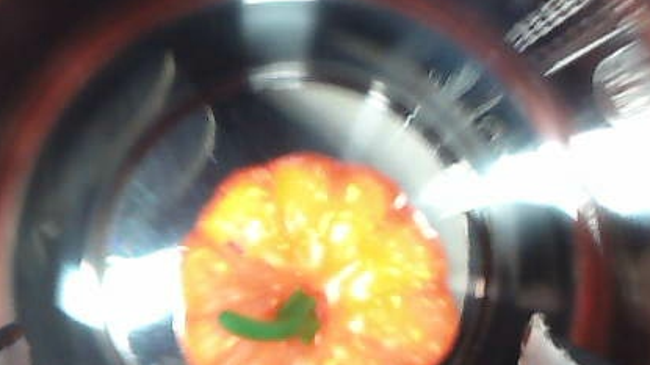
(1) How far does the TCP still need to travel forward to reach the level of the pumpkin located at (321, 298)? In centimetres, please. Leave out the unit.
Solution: 3.8
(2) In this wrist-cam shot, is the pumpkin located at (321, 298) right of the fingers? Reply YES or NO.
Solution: YES
